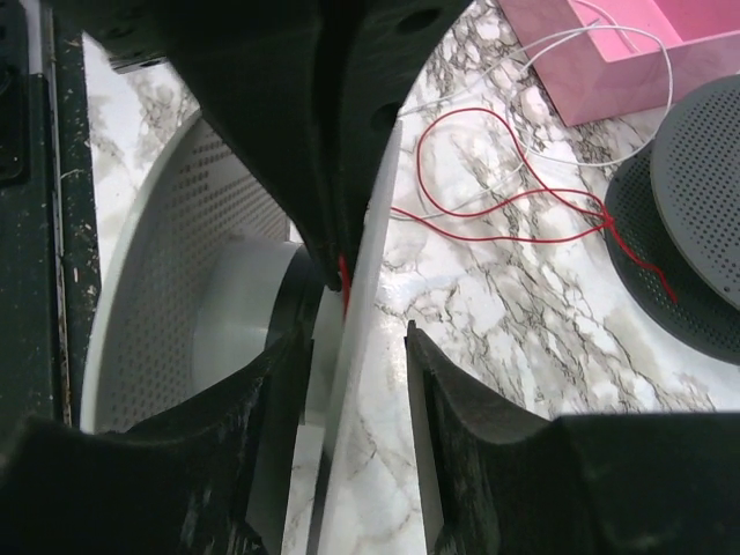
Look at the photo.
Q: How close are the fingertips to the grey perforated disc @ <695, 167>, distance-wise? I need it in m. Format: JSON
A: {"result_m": 0.272}
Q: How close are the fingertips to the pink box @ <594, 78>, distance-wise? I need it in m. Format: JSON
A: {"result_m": 0.294}
